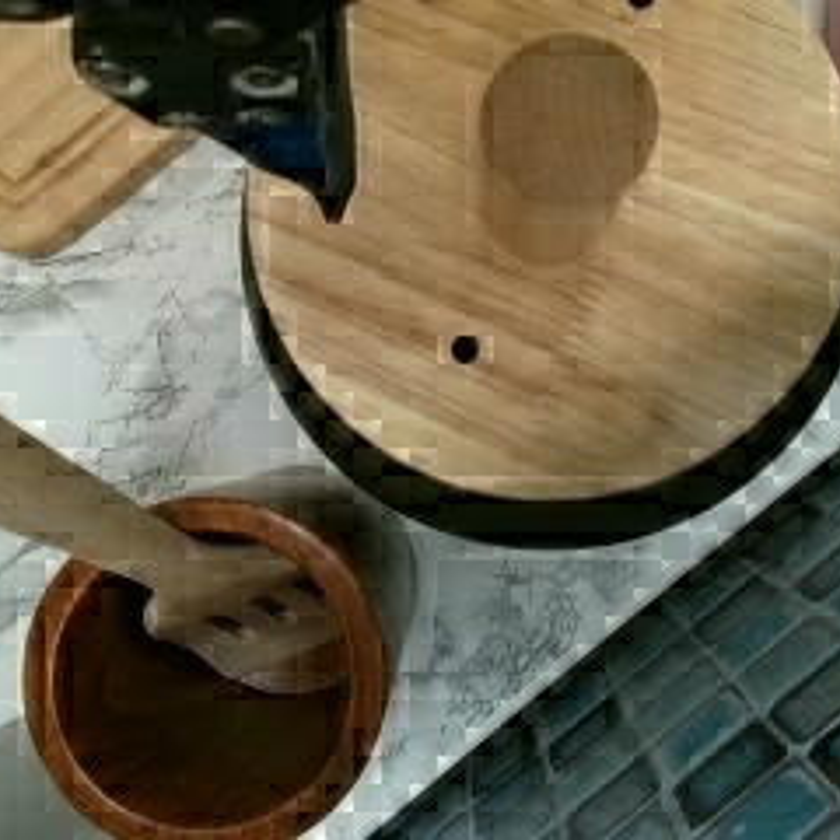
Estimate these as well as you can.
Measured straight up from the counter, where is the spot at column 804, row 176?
18.3 centimetres
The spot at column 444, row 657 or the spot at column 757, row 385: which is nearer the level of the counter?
The spot at column 444, row 657
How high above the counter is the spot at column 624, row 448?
16.4 centimetres
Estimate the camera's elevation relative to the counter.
41.1 centimetres
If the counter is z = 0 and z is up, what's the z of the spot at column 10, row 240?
2.1 centimetres
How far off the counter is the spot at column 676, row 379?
17.0 centimetres
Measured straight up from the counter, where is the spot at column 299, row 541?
14.7 centimetres
